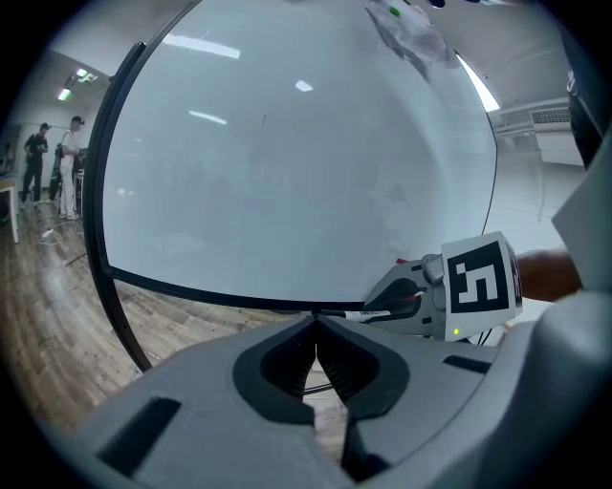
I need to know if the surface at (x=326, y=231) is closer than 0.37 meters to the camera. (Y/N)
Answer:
Y
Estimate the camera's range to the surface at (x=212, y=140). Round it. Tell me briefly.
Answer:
The range from the camera to the surface at (x=212, y=140) is 0.11 meters.
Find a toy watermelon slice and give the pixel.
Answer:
I can't spot any toy watermelon slice.
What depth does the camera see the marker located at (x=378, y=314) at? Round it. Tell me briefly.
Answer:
The marker located at (x=378, y=314) is at a depth of 0.20 meters.
